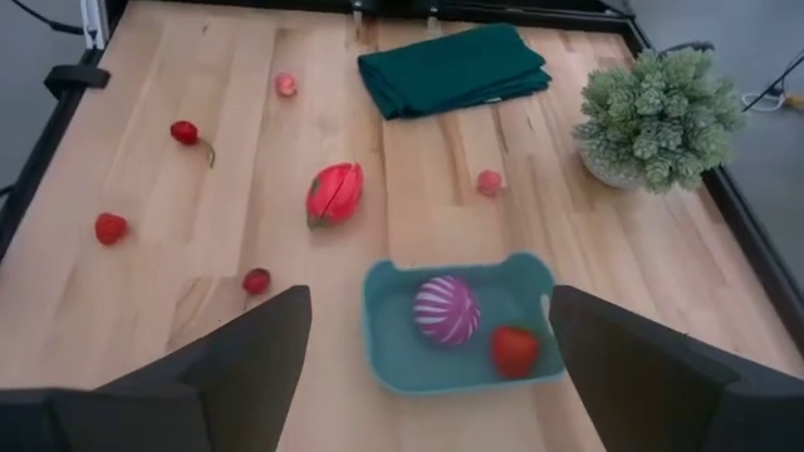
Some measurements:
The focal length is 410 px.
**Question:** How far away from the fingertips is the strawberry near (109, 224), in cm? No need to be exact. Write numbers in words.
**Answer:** Thirty-six centimetres

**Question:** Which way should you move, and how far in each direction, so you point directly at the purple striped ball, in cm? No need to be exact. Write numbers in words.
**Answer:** Right: three centimetres, then down: twelve centimetres

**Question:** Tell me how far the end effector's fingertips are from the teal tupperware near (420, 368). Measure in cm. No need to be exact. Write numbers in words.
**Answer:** Twenty-four centimetres

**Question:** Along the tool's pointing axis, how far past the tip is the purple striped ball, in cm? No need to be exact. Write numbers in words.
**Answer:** Nineteen centimetres

